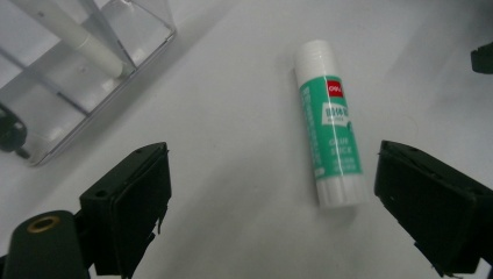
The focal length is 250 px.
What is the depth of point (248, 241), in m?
0.14
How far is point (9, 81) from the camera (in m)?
0.16
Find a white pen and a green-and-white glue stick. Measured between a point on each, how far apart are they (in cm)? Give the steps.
White pen: at (81, 38), depth ~ 12.2 cm
Green-and-white glue stick: at (328, 122), depth ~ 13.5 cm
Difference in the image plane ~ 13.1 cm
Depth difference = 13.5 - 12.2 = 1.3 cm
Total distance = sqrt(difference in the image plane**2 + depth difference**2) = sqrt(13.1**2 + 1.3**2) = 13.2 cm
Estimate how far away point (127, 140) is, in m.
0.15
